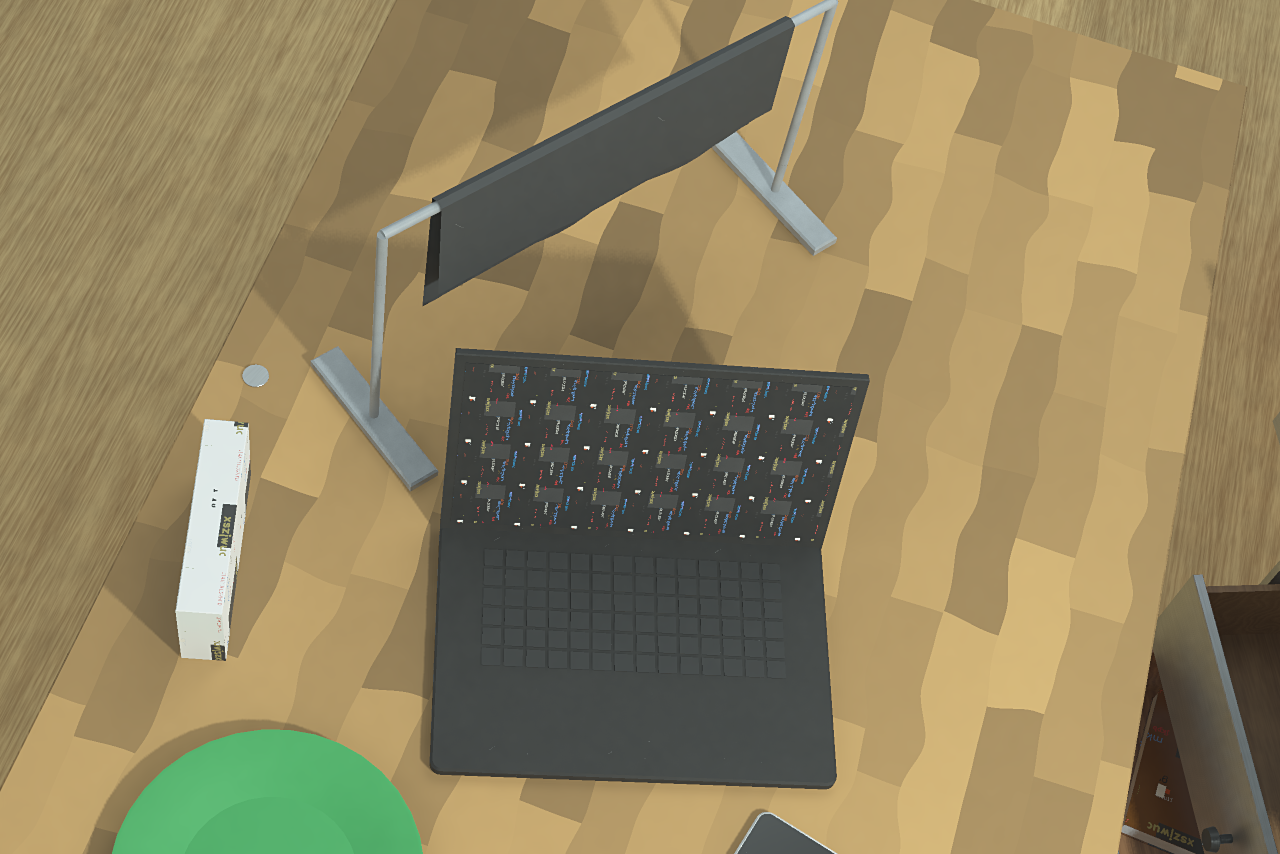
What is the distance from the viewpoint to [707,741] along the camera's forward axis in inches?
67.81

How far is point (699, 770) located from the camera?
1708 millimetres

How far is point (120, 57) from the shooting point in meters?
2.834

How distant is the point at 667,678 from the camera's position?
174.8 cm

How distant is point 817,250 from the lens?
2017mm

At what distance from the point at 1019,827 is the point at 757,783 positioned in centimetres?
22.9

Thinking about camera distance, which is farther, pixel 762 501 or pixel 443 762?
pixel 762 501

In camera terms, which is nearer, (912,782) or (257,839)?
(257,839)

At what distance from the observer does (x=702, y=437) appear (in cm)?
172.8

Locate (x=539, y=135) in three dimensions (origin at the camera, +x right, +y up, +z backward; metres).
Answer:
(-0.101, 0.294, -2.056)

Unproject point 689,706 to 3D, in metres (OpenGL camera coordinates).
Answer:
(0.042, -0.238, -1.737)

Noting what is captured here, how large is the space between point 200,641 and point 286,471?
19.8 centimetres

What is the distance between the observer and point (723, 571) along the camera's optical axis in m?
1.809

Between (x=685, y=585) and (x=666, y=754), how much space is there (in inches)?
6.32

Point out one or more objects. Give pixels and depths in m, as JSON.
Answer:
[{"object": "box", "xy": [214, 540], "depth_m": 1.671}, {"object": "coin", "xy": [255, 376], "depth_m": 1.861}]

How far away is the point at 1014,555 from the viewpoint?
187.4 centimetres

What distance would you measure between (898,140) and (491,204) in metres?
0.599

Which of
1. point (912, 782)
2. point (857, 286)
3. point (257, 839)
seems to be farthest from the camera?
point (857, 286)
